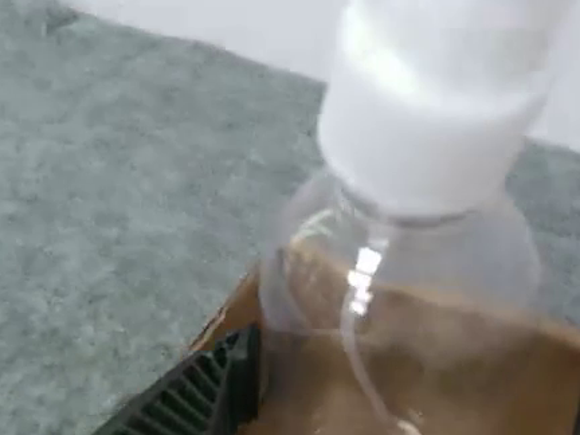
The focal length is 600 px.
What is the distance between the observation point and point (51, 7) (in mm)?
380

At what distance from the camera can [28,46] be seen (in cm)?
34.4

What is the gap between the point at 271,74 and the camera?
31.6 cm

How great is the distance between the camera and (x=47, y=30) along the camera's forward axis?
0.36m

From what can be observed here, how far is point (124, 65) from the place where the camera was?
32.7 centimetres

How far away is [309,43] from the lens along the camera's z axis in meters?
0.32
